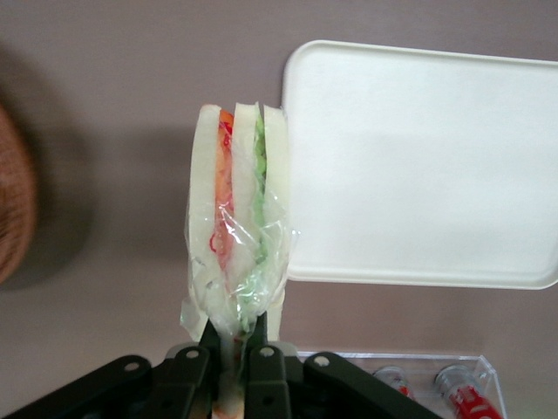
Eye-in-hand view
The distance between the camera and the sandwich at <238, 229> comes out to 5.4 inches.
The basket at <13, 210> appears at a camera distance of 12.8 inches.
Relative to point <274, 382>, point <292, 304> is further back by 13.7 inches.
